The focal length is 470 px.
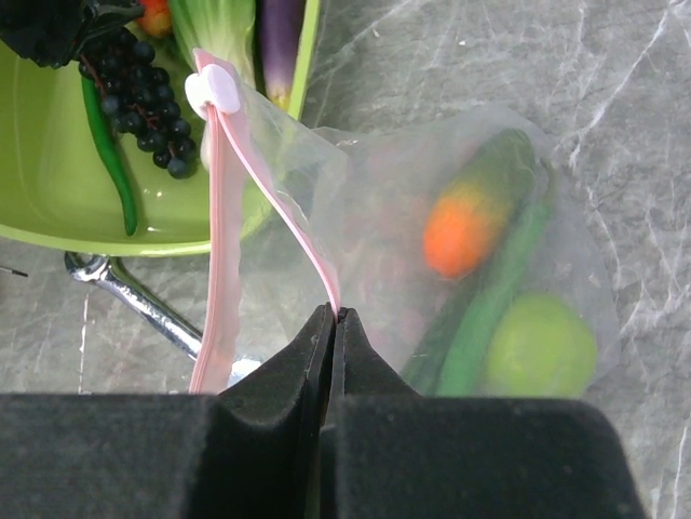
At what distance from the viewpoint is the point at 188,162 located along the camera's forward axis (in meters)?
0.400

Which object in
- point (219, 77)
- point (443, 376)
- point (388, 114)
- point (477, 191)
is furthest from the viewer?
point (388, 114)

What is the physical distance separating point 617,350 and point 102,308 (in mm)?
423

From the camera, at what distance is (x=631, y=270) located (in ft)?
1.179

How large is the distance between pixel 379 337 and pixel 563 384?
143mm

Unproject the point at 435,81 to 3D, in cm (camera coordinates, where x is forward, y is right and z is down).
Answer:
(40.5, 7.9, -15.5)

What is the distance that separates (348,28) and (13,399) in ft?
1.470

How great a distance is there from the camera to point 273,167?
155 millimetres

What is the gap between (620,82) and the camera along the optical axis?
384 millimetres

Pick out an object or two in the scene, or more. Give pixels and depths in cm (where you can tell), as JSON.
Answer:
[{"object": "cucumber", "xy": [491, 303], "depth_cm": 36.8}, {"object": "round green fruit", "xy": [542, 346], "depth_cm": 35.7}, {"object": "clear zip-top bag", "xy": [394, 195]}]

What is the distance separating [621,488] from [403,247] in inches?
14.03

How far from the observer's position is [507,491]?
0.029 m

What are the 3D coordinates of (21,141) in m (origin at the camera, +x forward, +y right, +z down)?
(0.417, -0.289, -0.105)

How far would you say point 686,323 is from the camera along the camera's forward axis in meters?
0.349

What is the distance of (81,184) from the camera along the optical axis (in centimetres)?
42.6

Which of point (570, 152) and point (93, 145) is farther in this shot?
point (93, 145)

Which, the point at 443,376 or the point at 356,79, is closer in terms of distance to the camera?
the point at 443,376

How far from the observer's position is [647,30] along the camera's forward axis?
38.9 cm
